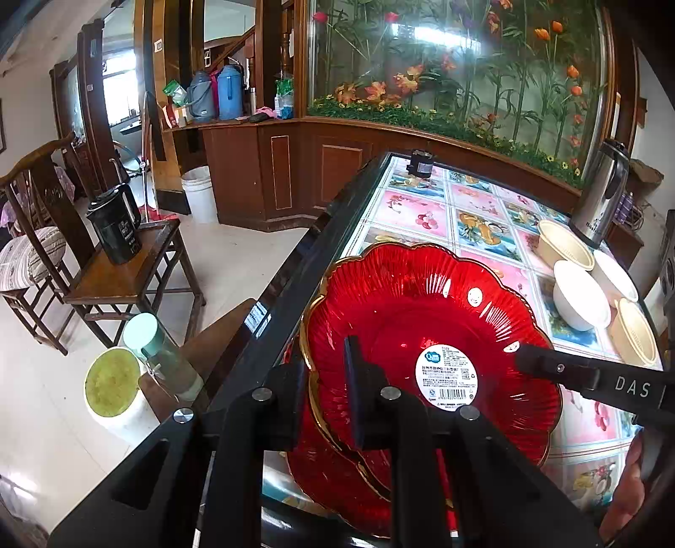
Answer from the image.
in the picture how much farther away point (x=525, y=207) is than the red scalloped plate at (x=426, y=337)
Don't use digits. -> three hundred fifty-seven millimetres
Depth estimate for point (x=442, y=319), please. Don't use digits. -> one hundred sixty-six millimetres
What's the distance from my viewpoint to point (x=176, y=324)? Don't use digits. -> one thousand seventy-nine millimetres
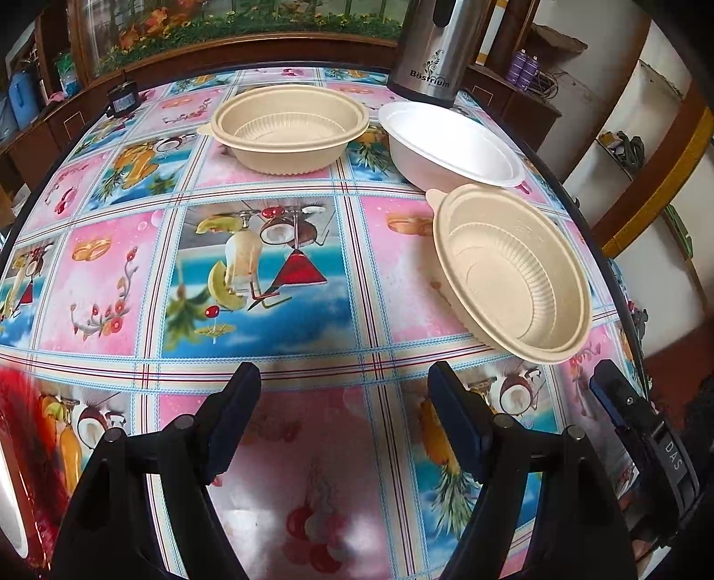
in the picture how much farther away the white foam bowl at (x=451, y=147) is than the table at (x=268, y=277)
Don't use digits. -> eighty-two millimetres
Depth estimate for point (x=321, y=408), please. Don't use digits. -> one hundred forty-two millimetres
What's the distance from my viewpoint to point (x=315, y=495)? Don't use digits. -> one hundred sixteen millimetres
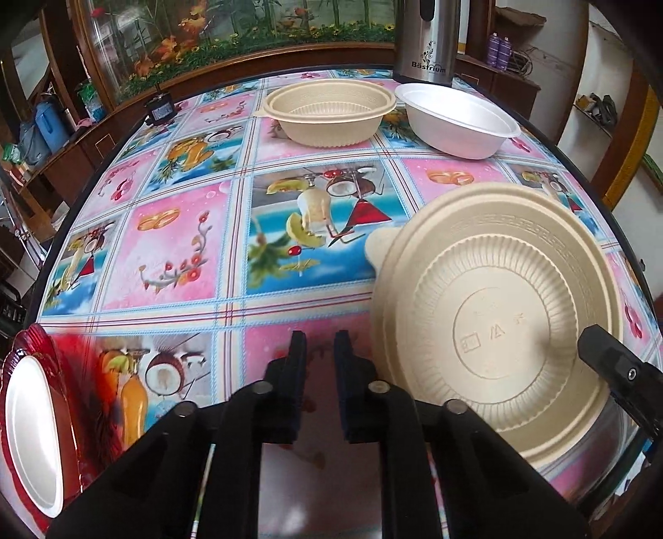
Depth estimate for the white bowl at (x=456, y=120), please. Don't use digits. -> one hundred seventy-five millimetres
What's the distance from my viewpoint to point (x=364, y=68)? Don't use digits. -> four hundred forty-three millimetres
